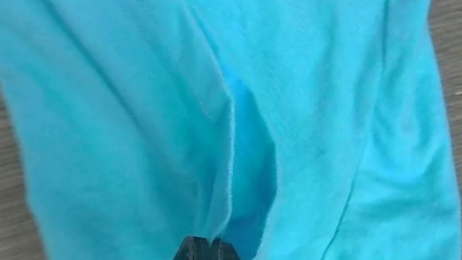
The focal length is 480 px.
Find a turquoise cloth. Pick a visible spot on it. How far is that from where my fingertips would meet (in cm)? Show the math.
Where the fingertips would meet: at (208, 250), depth ≈ 14.9 cm
Turquoise cloth: at (214, 65), depth ≈ 17.0 cm
Forward = object depth - fingertip depth = 17.0 - 14.9 = 2.1 cm
Right of the fingertips ≈ 0.1 cm
Down from the fingertips ≈ -6.4 cm
Total distance = √(forward² + right² + down²) = √(2.1² + 0.1² + (-6.4)²) = 6.7 cm
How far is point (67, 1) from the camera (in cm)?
16.7
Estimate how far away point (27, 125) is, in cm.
17.6
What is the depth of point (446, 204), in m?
0.204
